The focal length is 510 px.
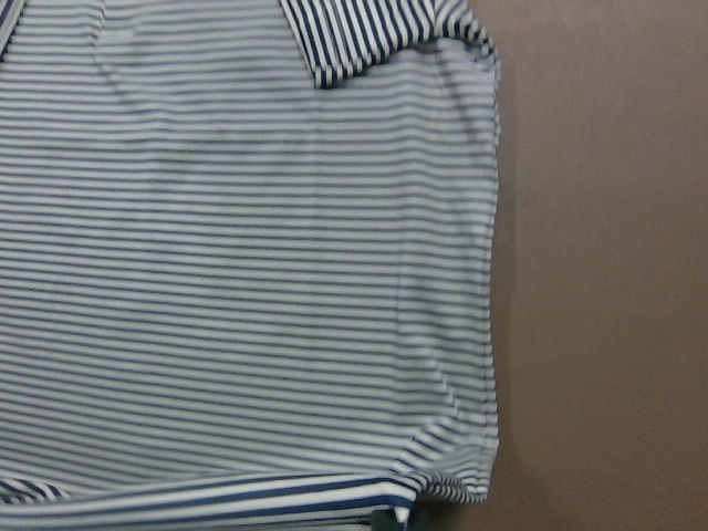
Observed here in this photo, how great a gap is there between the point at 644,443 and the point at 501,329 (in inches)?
3.69

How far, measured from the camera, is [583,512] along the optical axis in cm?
27.6

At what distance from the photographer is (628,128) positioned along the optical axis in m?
0.28

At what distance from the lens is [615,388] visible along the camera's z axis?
0.904ft

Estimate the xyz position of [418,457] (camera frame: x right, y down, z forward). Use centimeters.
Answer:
(3.6, 11.0, 29.1)

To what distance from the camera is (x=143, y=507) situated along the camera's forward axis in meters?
0.29

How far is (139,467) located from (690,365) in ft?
1.13

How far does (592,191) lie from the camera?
11.10 inches

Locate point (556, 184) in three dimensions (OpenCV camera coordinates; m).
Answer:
(0.113, -0.045, 0.286)

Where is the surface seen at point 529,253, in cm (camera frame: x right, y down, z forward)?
(9.8, -0.6, 28.8)

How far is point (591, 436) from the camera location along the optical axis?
277 mm

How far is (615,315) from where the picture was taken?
0.909 ft

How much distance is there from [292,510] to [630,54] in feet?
1.01

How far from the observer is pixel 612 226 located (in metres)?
0.28

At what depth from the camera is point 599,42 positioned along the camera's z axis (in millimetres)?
283

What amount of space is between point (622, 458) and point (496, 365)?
3.17 inches

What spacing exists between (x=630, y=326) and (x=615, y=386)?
0.03m

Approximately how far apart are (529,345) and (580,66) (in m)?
0.16
